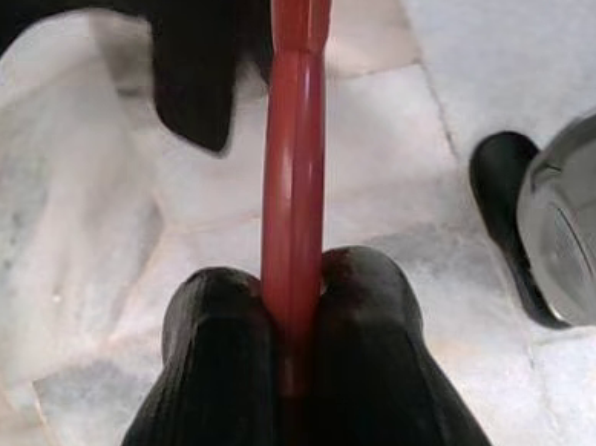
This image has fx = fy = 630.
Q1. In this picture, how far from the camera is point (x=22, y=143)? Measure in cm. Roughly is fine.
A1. 70 centimetres

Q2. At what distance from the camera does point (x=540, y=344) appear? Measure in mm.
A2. 626 millimetres

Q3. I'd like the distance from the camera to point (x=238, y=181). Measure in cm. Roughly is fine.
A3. 65 centimetres

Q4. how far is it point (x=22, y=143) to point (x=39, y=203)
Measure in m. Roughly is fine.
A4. 0.07 metres

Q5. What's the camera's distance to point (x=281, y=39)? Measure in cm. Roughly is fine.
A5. 9 centimetres

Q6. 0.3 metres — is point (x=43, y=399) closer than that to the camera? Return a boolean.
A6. False

